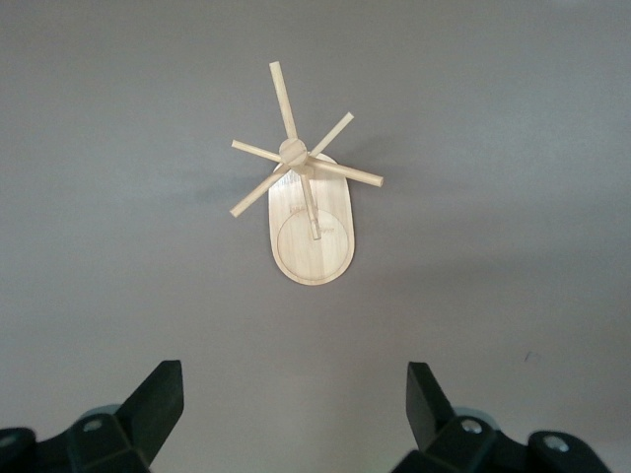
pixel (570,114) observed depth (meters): 0.616
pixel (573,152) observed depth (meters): 0.623
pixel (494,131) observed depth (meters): 0.620
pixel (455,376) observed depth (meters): 0.665
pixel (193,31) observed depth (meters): 0.606
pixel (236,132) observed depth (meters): 0.623
